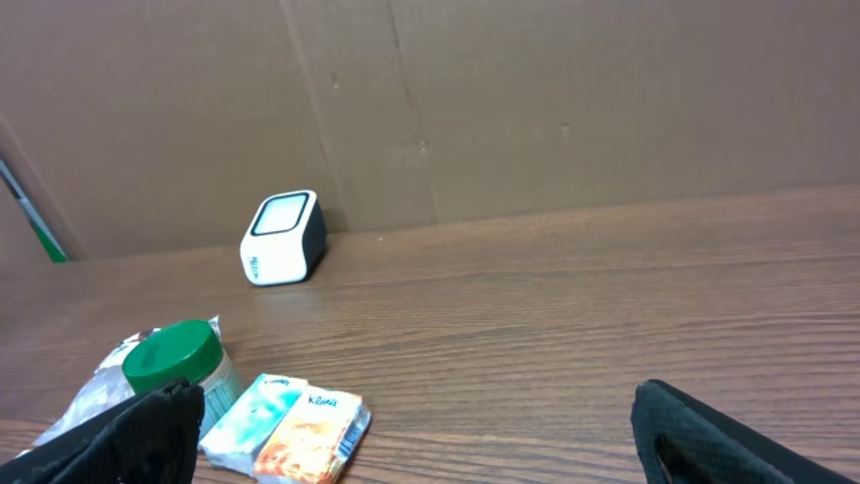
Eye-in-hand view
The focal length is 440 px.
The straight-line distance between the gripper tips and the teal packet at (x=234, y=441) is 27.6 cm.
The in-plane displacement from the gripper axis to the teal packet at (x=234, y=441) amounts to 13.8 cm left and 18.8 cm down.
